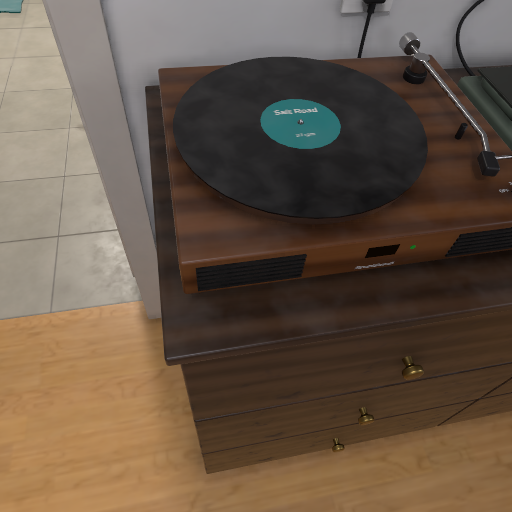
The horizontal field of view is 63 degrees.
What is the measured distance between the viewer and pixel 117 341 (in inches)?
48.76

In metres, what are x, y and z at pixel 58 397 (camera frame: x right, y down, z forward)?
(-0.537, 0.385, 1.134)

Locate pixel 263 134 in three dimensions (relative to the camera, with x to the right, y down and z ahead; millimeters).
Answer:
(9, -140, 478)

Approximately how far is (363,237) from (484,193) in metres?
0.16

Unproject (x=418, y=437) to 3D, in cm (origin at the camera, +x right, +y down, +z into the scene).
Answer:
(43.9, 49.0, 112.5)

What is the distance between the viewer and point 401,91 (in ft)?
1.90

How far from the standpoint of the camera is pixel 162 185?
0.54 metres

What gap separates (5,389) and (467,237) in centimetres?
120.7

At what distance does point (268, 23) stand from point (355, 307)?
46.9 cm

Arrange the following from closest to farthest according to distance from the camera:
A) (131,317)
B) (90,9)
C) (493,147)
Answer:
(493,147) → (90,9) → (131,317)

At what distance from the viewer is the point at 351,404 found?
716mm

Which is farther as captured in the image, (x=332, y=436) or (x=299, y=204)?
(x=332, y=436)

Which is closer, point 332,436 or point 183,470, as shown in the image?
point 332,436

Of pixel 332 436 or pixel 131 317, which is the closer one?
pixel 332 436

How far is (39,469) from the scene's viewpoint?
3.377 feet

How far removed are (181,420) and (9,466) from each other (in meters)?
0.43

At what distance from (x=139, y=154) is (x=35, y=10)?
227.9cm

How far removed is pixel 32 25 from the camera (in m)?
2.30

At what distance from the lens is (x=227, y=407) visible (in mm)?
590

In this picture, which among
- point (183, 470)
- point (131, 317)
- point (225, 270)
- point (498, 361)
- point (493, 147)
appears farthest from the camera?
point (131, 317)

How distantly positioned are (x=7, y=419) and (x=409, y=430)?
103.9cm

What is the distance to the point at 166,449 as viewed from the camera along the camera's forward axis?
107.2cm

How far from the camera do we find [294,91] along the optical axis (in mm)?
533
